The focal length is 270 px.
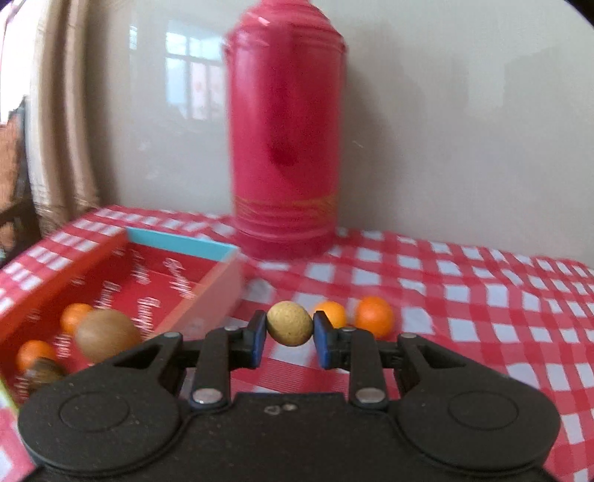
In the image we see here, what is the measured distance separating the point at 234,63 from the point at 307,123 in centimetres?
11.4

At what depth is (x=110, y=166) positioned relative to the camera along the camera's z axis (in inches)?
22.13

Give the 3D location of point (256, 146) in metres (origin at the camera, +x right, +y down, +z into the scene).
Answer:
(-0.036, -0.115, 0.285)

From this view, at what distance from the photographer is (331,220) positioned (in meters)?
0.355

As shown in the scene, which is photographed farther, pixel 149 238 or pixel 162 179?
pixel 162 179

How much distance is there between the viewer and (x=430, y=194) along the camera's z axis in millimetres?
391

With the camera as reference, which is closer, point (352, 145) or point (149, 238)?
point (149, 238)

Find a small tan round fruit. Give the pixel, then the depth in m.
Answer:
(290,322), 0.118 m

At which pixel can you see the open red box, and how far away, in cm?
(178, 285), 29.3 cm

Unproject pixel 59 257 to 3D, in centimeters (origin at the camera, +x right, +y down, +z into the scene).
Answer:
(-38.3, 1.0, 34.0)

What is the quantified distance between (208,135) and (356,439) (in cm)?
51.0

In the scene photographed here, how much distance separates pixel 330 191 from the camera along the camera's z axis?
1.099 ft

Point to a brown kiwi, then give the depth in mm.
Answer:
(108, 335), 174 mm

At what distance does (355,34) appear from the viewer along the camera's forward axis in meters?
0.313

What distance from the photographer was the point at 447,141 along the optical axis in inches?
13.66

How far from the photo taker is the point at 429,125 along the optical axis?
346mm

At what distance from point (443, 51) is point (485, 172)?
0.202 meters

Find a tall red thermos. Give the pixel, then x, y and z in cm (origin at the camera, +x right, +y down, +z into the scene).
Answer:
(286, 148), at (-0.4, -10.9, 27.6)

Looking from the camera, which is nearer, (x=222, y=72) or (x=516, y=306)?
(x=516, y=306)

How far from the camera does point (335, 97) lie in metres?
0.282

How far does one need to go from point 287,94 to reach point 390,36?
23.1 cm
